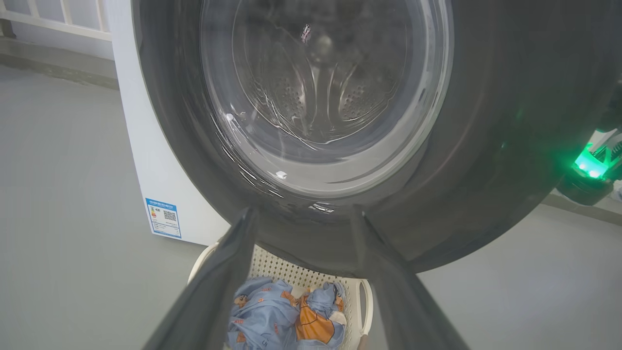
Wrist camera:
How far does pixel <172, 225> lie from the point of view of this shot? Tell me briefly.
Roughly 525 mm.
Work out how far pixel <89, 62> is from the camera's viewpoint. Tell me briefly.
1109 mm.
Depth estimate for pixel <569, 264>, please. Tell me briefly.
Around 897 mm.
Tell me the distance between the camera and pixel <552, 253>. Tell me briefly.
About 922 mm from the camera.
Pixel <69, 56> is it farther from camera than pixel <159, 294>? (yes/no)
yes
